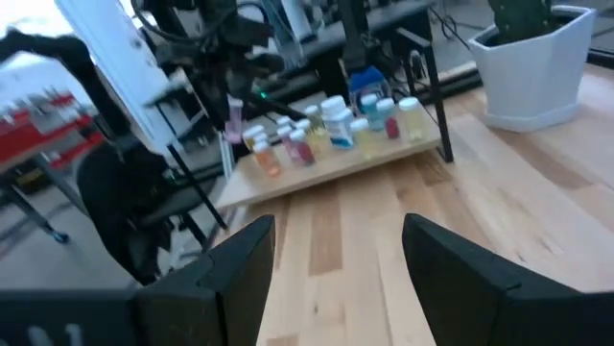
**Question:** Is the plant pot near x=531, y=68 left or right of the gripper, and by how much? (in cm) Leave out the unit. Positive means right.
**Answer:** 28.2

**Question:** Would the hand remain short of the plant pot near x=531, y=68 following a 14 cm forward move along its axis? (yes/no)
**Answer:** Yes.

**Question:** Identify whether the cap near x=408, y=104 is left or right of the gripper in the image.
**Answer:** right

**Question:** how much further forward from the jaw tips to the cap near x=408, y=104
(in cm) Leave out the unit.
**Answer:** 35.7

